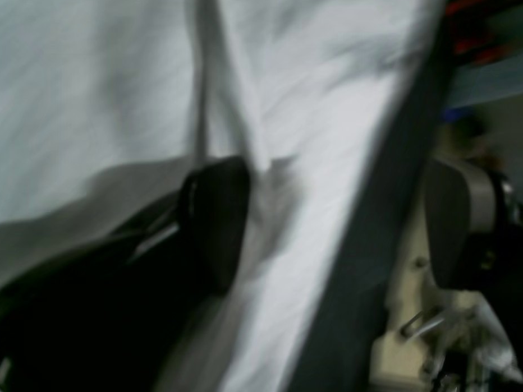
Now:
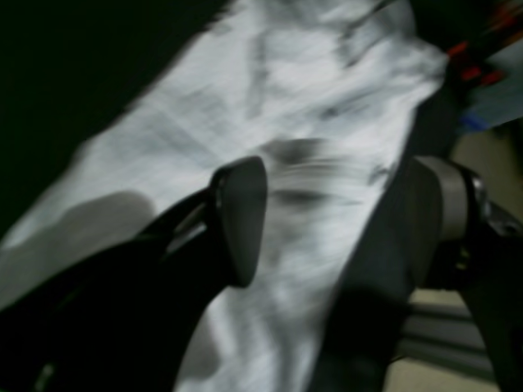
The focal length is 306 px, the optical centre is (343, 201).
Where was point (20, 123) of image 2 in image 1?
out of view
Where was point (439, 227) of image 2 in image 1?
on the gripper
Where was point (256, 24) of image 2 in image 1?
out of view
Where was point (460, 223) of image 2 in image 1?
on the gripper
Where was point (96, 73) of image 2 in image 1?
out of view
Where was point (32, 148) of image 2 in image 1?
out of view
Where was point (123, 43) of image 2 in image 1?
out of view
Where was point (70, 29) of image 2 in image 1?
out of view
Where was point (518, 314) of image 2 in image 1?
on the gripper
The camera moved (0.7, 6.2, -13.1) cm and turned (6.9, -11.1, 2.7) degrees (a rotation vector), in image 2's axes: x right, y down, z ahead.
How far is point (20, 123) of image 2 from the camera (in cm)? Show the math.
Same point in image 1: out of view, so can't triangulate
Depth by eye ≈ 15.4 cm
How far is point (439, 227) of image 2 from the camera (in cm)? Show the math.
Same point in image 1: it moves with the camera, so can't triangulate
Depth by eye ≈ 7.7 cm
